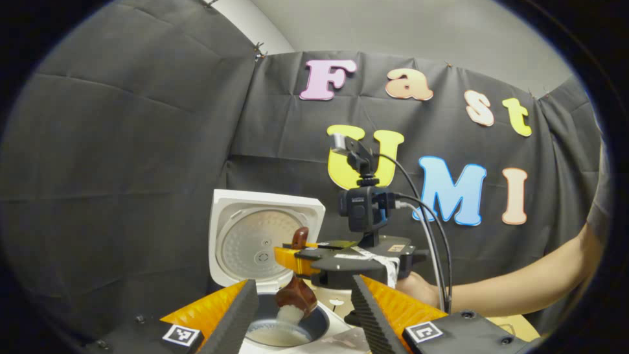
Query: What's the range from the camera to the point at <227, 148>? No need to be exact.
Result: Estimated at 1.01 metres.
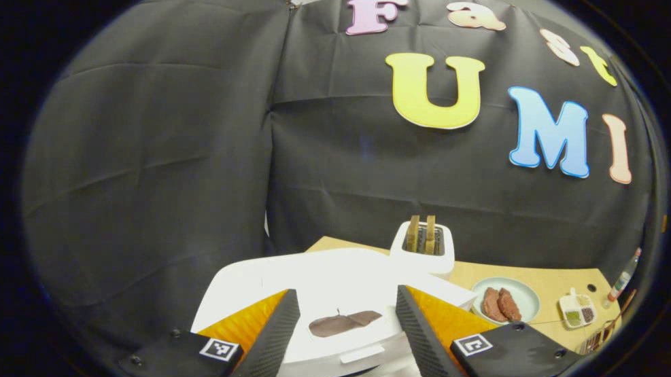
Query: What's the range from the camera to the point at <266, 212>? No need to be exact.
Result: Estimated at 1.03 metres.
